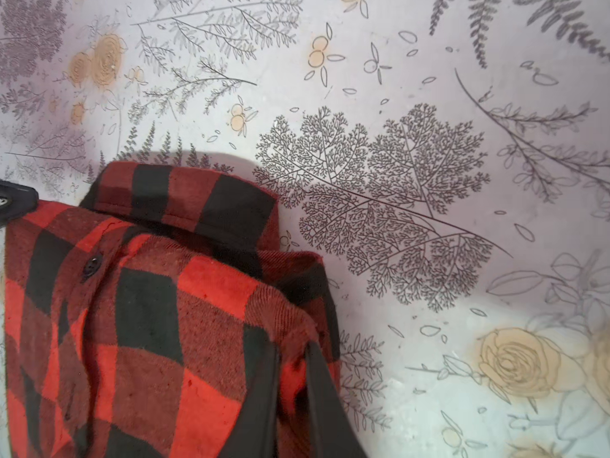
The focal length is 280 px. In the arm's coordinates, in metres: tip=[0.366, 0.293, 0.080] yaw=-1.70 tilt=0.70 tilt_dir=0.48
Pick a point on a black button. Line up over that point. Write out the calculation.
Black button: pixel (92, 265)
Going straight down, the gripper lands at: (342, 309)
Error right in the image ~ -0.106 m
Error up in the image ~ 0.025 m
Image right, in the arm's axes = (cos(yaw), sin(yaw)) = (cos(-1.70), sin(-1.70)) = (-0.129, -0.992)
Image up, in the arm's axes = (-sin(yaw), cos(yaw)) = (0.992, -0.129)
Move = error right * image right + error up * image up = -0.106 * (-0.129, -0.992) + 0.025 * (0.992, -0.129) = (0.038, 0.102) m
New position = tip + move = (0.366, 0.293) + (0.038, 0.102) = (0.404, 0.395) m
Length of the move = sqrt(0.038**2 + 0.102**2) = 0.109 m
Already lined up (within 0.02 m)? 0.109 >= 0.02, so no
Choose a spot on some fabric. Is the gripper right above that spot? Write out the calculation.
Fabric: pixel (154, 288)
Going straight down, the gripper lands at: (342, 309)
Error right in the image ~ -0.063 m
Error up in the image ~ 0.017 m
Image right, in the arm's axes = (cos(yaw), sin(yaw)) = (cos(-1.70), sin(-1.70)) = (-0.129, -0.992)
Image up, in the arm's axes = (-sin(yaw), cos(yaw)) = (0.992, -0.129)
Move = error right * image right + error up * image up = -0.063 * (-0.129, -0.992) + 0.017 * (0.992, -0.129) = (0.025, 0.060) m
New position = tip + move = (0.366, 0.293) + (0.025, 0.060) = (0.391, 0.353) m
Length of the move = sqrt(0.025**2 + 0.060**2) = 0.065 m
Lined up (within 0.02 m)? 0.065 >= 0.02, so no
